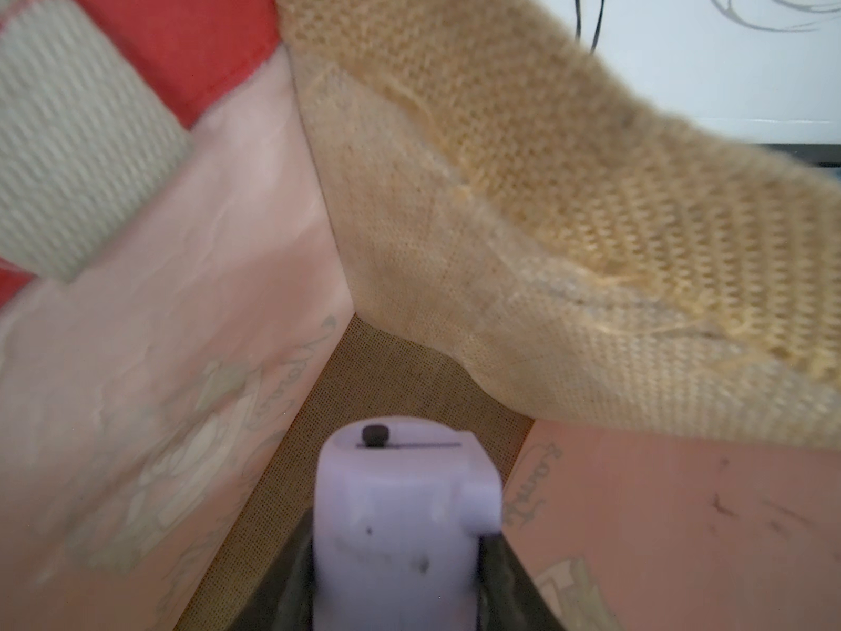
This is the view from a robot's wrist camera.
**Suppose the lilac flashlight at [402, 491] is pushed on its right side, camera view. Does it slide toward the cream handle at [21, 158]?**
yes

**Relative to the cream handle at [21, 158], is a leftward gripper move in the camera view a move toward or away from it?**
toward

